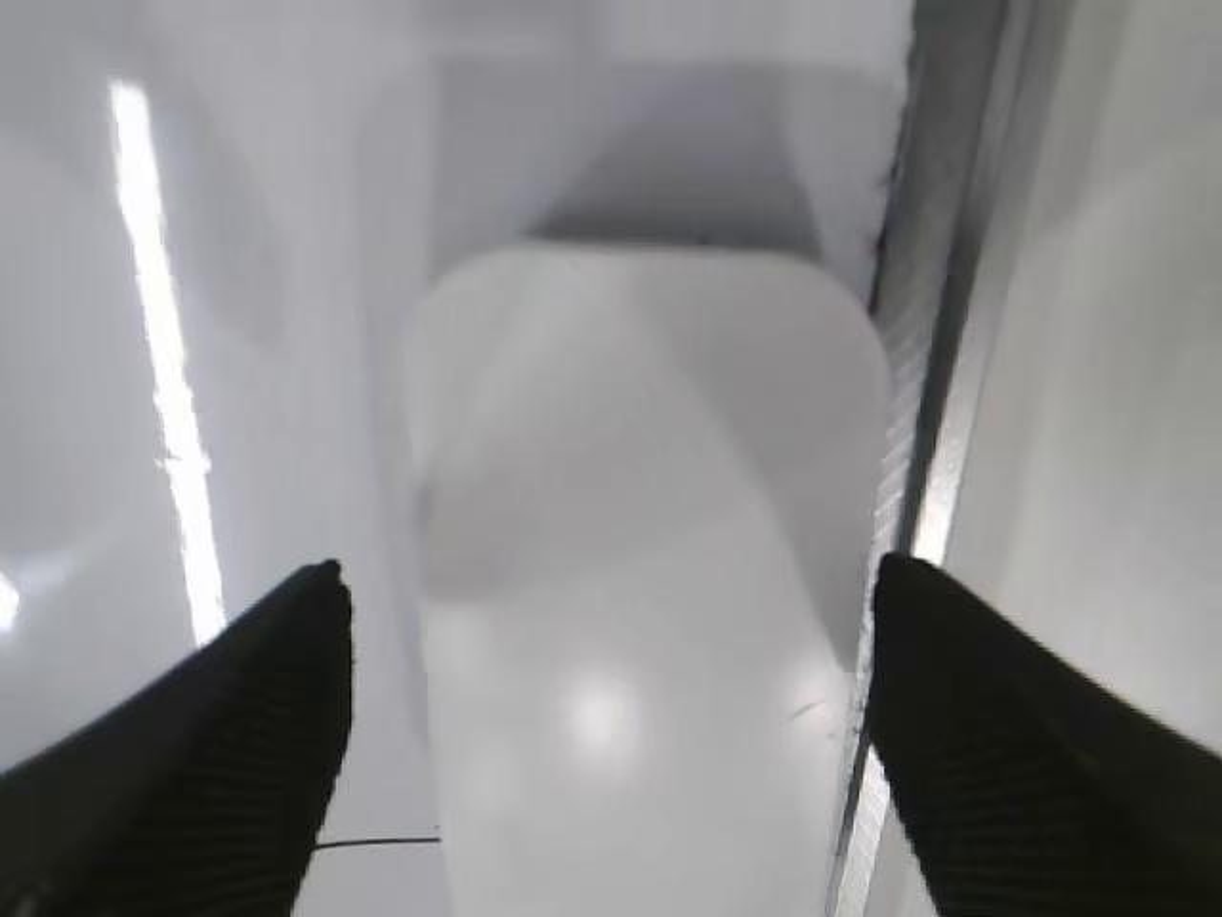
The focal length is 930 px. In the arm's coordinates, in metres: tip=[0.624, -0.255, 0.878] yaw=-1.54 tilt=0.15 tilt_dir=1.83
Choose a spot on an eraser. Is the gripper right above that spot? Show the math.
Eraser: pixel (631, 423)
Spot straight below the gripper: (610, 598)
Gap right in the picture ≈ 0.002 m
Gap up in the picture ≈ 0.026 m
Picture right, in the arm's axes = (cos(yaw), sin(yaw)) = (cos(-1.54), sin(-1.54)) = (0.031, -1.000)
Picture up, in the arm's axes = (-sin(yaw), cos(yaw)) = (1.000, 0.031)
Move = gap right × picture right + gap up × picture up = 0.002 × (0.031, -1.000) + 0.026 × (1.000, 0.031) = (0.026, -0.001) m
New position = tip + move = (0.624, -0.255) + (0.026, -0.001) = (0.650, -0.256) m
Distance to move = √(0.026² + (-0.001)²) = 0.026 m
Lined up (within 0.02 m)? 0.026 ≥ 0.02, so no
